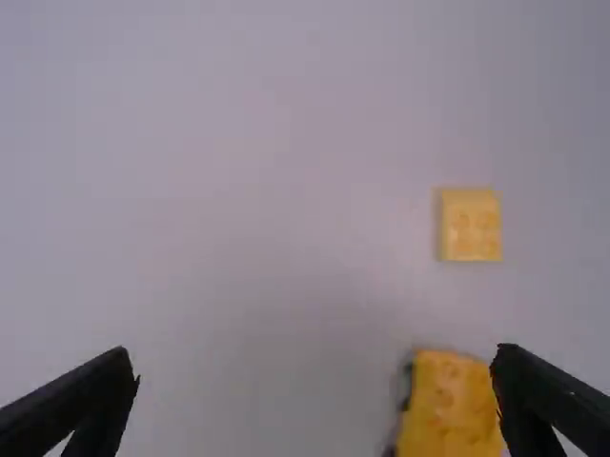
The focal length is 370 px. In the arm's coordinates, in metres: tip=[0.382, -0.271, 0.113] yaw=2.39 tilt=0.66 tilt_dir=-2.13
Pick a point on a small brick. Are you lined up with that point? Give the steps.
Small brick: pixel (471, 225)
Going straight down, the gripper lands at: (347, 328)
Offset right in the picture ≈ 0.076 m
Offset up in the picture ≈ 0.061 m
Picture right, in the arm's axes = (cos(yaw), sin(yaw)) = (cos(2.39), sin(2.39)) = (-0.731, 0.683)
Picture up, in the arm's axes = (-sin(yaw), cos(yaw)) = (-0.683, -0.731)
Move = offset right · picture right + offset up · picture up = 0.076 · (-0.731, 0.683) + 0.061 · (-0.683, -0.731) = (-0.097, 0.007) m
Target = tip + move = (0.382, -0.271) + (-0.097, 0.007) = (0.285, -0.264) m
Distance to move = √((-0.097)² + 0.007²) = 0.097 m
Lined up (within 0.02 m)? 0.097 ≥ 0.02, so no
